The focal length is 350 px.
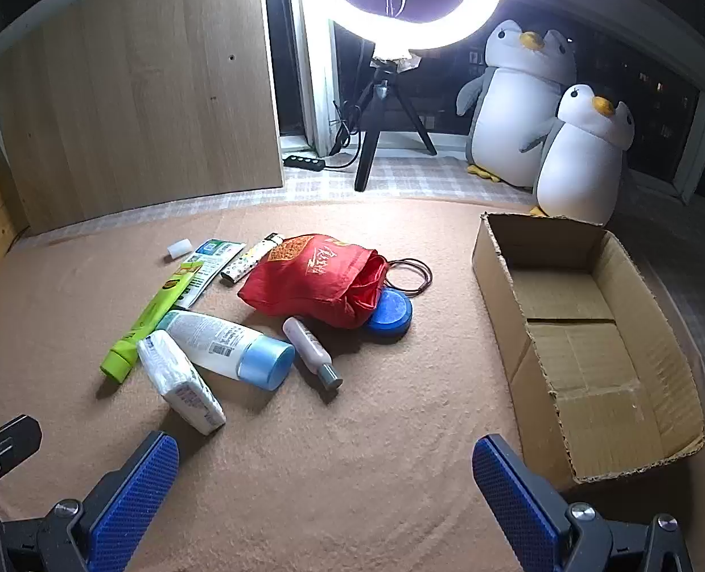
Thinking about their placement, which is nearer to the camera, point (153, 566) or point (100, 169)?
point (153, 566)

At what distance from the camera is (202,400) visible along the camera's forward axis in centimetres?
21.3

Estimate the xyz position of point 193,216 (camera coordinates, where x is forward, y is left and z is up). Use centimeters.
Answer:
(45.7, 22.1, 10.4)

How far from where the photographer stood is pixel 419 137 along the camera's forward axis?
23.07 inches

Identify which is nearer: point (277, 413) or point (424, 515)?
point (424, 515)

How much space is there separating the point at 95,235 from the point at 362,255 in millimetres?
447

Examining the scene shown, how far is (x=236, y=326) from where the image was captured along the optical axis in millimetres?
282

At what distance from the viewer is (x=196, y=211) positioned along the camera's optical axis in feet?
1.560

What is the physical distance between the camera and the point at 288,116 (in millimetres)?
574

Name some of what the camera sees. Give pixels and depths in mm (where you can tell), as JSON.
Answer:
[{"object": "red cloth bag", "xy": [317, 279], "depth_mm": 287}, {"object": "green tube", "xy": [148, 318], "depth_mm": 300}, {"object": "small white cap", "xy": [179, 250], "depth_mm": 391}, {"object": "open cardboard box", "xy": [590, 349], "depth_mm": 282}, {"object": "lighter", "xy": [251, 261]}, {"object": "tan blanket", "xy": [322, 508], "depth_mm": 201}]

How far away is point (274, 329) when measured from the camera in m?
0.311

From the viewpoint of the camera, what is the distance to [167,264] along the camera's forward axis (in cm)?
38.7

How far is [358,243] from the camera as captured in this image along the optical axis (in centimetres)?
39.6

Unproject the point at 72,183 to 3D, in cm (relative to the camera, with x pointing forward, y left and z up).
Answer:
(45.9, 48.5, 20.5)

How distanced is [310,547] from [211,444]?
0.110 meters

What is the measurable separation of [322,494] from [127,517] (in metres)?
0.173

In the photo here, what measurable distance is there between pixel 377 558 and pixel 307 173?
0.509 meters

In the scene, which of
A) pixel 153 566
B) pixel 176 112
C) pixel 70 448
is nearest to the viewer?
pixel 153 566
